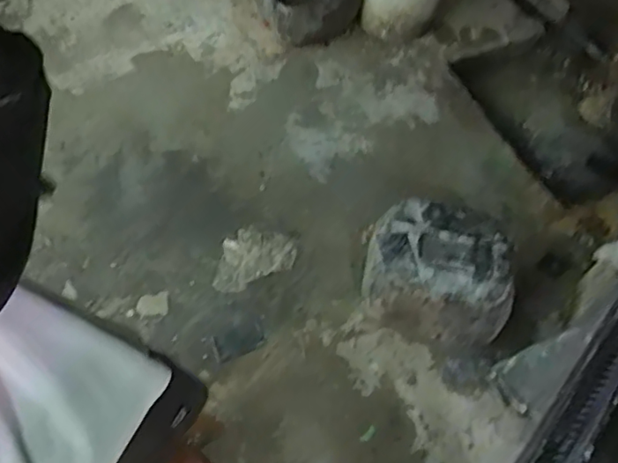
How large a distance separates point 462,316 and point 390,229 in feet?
0.777

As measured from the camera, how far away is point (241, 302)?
1.369 metres

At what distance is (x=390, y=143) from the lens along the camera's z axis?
165.6 cm

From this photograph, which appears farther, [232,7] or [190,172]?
[232,7]

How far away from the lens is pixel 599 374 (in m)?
0.404

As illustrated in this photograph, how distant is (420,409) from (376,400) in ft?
0.314

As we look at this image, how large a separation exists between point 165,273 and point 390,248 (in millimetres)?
540

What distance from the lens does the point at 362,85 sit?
5.480 ft

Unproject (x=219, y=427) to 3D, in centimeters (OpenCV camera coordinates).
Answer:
(-19.6, 42.2, 126.3)

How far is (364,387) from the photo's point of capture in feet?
4.320

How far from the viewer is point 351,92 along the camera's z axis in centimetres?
169.3

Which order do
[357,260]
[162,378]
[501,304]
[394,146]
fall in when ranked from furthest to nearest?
[394,146]
[357,260]
[501,304]
[162,378]

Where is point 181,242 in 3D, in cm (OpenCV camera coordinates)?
(-32.2, 2.7, 143.8)

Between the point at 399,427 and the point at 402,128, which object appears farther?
the point at 402,128

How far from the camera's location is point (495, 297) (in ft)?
3.910

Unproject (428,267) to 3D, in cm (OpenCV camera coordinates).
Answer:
(25.0, 7.4, 125.5)

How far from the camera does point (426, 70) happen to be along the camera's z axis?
169.2 centimetres

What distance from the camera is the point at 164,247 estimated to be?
1.431 metres

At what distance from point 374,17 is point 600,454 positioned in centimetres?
154.5

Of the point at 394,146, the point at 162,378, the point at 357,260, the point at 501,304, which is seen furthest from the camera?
the point at 394,146

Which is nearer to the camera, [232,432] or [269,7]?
[232,432]

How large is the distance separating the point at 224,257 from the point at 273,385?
32.8 cm

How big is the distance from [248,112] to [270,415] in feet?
2.775
